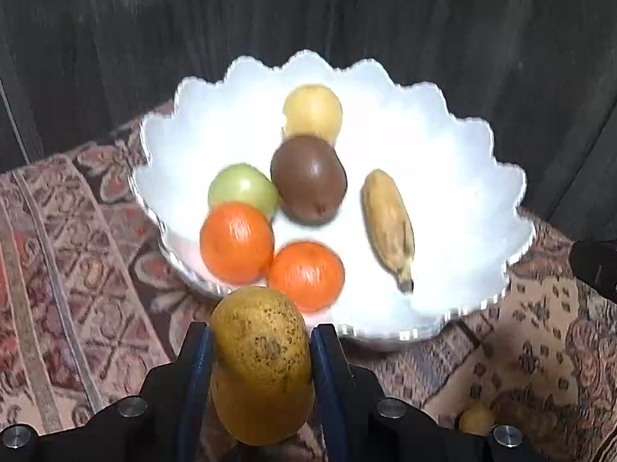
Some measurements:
- Width of the small banana at (387, 226) please. Answer in inches. Digits only.
= 1.3
- How far away from the viewer does the brown fruit at (308, 179) sit? Answer in inches. Digits only.
= 10.3
- Give the depth of the green fruit at (242, 186) relative to the camera. Answer in inches. Digits only.
= 10.1
- When you look at this picture and think about how far things are from the camera, which would you say is nearer, the patterned round table at (8, 285) or the pale yellow fruit at (313, 111)?
= patterned round table
- farther from camera: the speckled yellow fruit at (262, 365) or the white scalloped bowl at (451, 157)?
= white scalloped bowl
- In this picture, how far from the camera is the small banana at (387, 226)? Answer in inches. Digits only.
= 10.4
